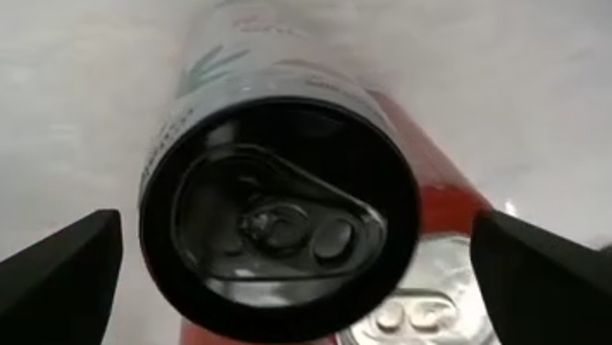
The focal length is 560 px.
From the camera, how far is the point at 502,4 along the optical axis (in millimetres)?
255

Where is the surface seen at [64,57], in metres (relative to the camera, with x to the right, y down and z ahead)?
(-0.107, -0.051, 0.234)

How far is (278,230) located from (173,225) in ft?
0.07

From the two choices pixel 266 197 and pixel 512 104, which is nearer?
pixel 266 197

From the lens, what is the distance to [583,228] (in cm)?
31.7

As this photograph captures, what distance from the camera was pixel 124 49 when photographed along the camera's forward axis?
0.24 m

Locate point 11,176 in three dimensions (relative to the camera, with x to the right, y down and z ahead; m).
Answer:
(-0.142, 0.002, 0.254)

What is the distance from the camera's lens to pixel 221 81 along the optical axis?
116mm

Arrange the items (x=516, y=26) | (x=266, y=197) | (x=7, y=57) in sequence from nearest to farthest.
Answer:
(x=266, y=197)
(x=7, y=57)
(x=516, y=26)

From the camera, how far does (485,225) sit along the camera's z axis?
0.11 metres

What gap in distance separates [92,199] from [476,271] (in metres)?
0.21

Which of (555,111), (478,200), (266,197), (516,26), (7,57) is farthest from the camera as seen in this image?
(555,111)

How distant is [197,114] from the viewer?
0.335 feet

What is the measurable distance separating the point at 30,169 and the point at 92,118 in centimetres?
4.1

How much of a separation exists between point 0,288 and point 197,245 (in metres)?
0.04

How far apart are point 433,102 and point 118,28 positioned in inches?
5.86

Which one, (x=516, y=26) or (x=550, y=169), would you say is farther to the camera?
(x=550, y=169)

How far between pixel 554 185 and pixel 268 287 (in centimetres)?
23.0

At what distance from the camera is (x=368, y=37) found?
0.25 m

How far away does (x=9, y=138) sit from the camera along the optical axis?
0.806 feet

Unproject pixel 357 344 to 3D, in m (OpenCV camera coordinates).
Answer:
(0.014, 0.047, 0.160)

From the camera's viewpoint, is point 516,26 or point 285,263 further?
point 516,26

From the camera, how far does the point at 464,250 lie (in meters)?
0.15
